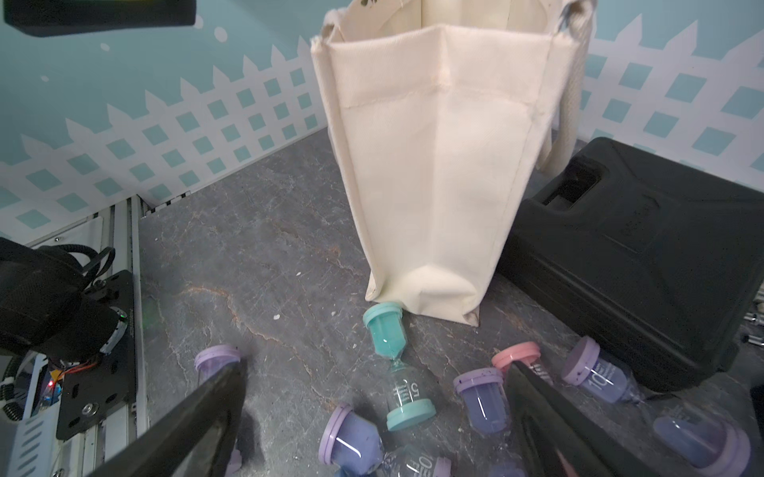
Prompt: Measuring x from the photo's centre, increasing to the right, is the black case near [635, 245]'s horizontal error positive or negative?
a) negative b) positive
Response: b

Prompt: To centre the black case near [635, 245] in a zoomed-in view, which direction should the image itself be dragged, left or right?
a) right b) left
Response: b

